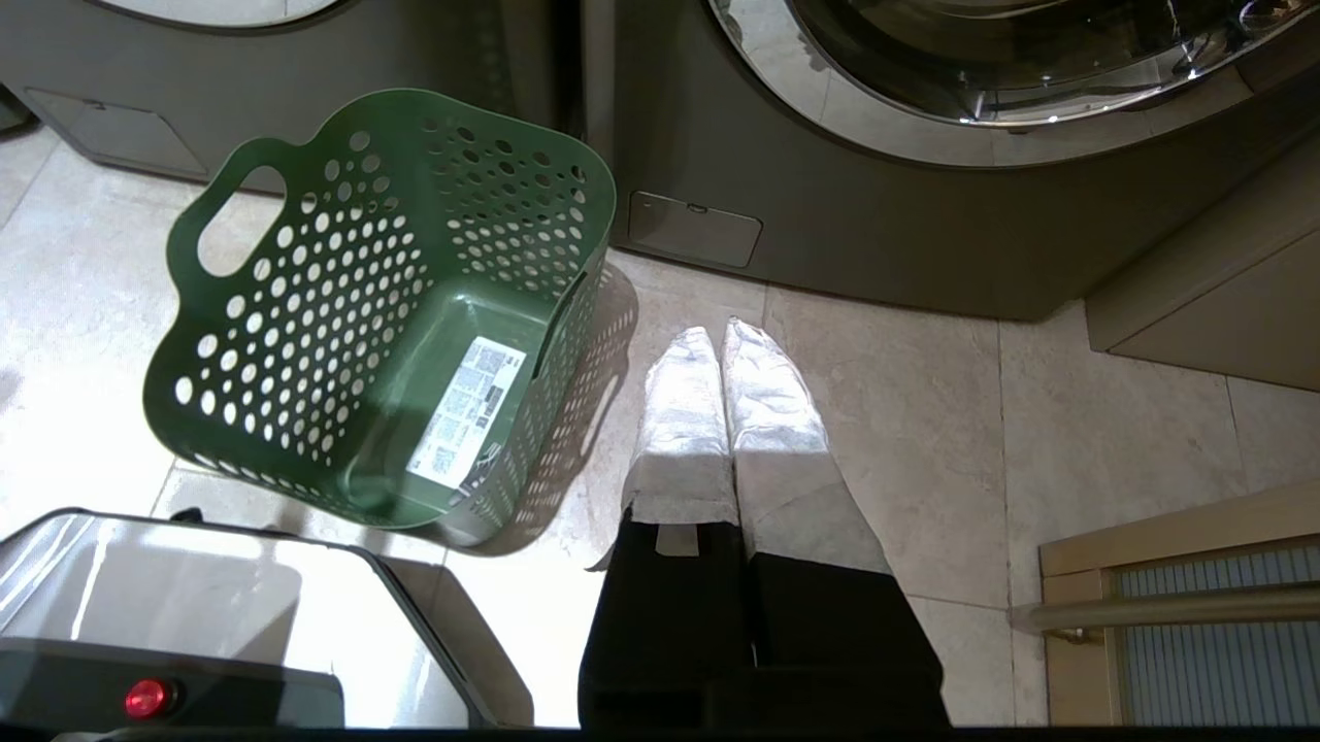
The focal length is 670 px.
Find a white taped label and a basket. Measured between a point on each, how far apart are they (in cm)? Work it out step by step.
White taped label: pixel (447, 451), depth ≈ 81.8 cm
Basket: pixel (359, 372), depth ≈ 77.9 cm
Gap in the image plane ≈ 13.2 cm
Depth gap = 81.8 - 77.9 = 3.9 cm
Total distance = √(gap in the image plane² + depth gap²) = √(13.2² + 3.9²) = 13.8 cm
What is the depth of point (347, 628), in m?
0.507
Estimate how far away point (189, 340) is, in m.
0.534
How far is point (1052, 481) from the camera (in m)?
0.863
